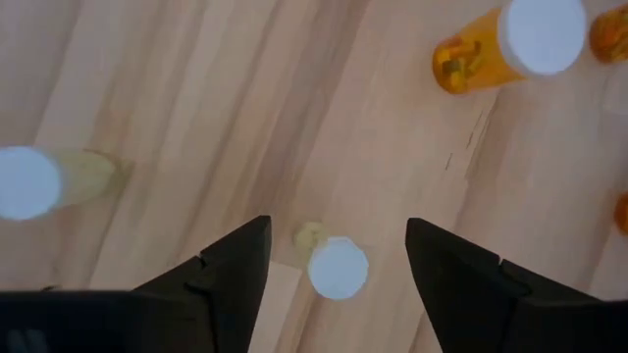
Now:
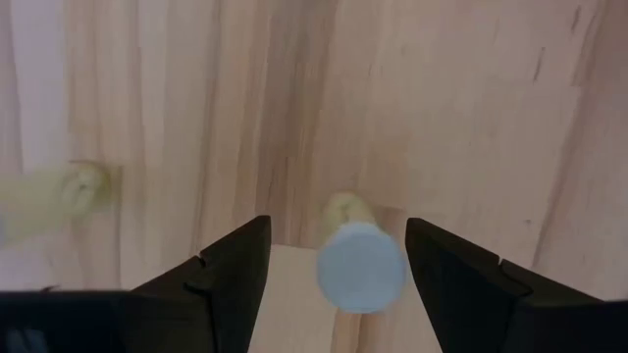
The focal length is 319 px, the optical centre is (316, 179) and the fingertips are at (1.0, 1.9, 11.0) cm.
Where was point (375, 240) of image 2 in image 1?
[352, 252]
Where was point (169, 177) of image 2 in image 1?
[175, 183]
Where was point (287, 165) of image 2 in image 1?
[275, 193]
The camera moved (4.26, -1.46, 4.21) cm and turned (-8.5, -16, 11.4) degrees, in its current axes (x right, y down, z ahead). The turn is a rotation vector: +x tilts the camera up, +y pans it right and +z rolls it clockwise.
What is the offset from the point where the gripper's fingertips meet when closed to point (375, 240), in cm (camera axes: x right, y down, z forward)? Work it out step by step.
Same point in image 1: (352, 252)
Lens distortion: small
Corrected for the turn = (352, 252) rotated by (8.5, 16, -11.4) degrees = (456, 189)
Shift in x = 456 - 375 = 81 px
Pixels from centre = 456 - 316 = 140 px
Depth = (focal length × move right - pixels from centre × move ahead) / shift = (319 × 4.26 - 140 × 4.21) / 81 = (1358.94 - 589.4) / 81 = 769.54 / 81 = 9.5 cm
Right of the camera = (x - centre x) × depth / focal length = (375 - 316) × 9.5 / 319 = 1.8 cm
Down from the camera = (y - centre y) × depth / focal length = (240 - 179) × 9.5 / 319 = 1.8 cm
From the fingertips = (right, down, depth) - fingertips = (1.8, 1.8, 9.5) - (1.0, 1.9, 11.0) = (0.8, -0.1, -1.5) cm
Would closing now pinch that exact spot? yes
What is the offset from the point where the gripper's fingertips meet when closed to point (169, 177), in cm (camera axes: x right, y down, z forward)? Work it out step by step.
Same point in image 1: (175, 183)
Lens distortion: small
Corrected for the turn = (175, 183) rotated by (8.5, 16, -11.4) degrees = (270, 154)
Shift in x = 270 - 169 = 101 px
Pixels from centre = 270 - 316 = -46 px
Depth = (focal length × move right - pixels from centre × move ahead) / shift = (319 × 4.26 - (-46) × 4.21) / 101 = (1358.94 - (-193.66)) / 101 = 1552.6 / 101 = 15.4 cm
Right of the camera = (x - centre x) × depth / focal length = (169 - 316) × 15.4 / 319 = -7.1 cm
Down from the camera = (y - centre y) × depth / focal length = (177 - 179) × 15.4 / 319 = -0.1 cm
From the fingertips = (right, down, depth) - fingertips = (-7.1, -0.1, 15.4) - (1.0, 1.9, 11.0) = (-8.1, -2.0, 4.4) cm
Would closing now pinch that exact spot? no
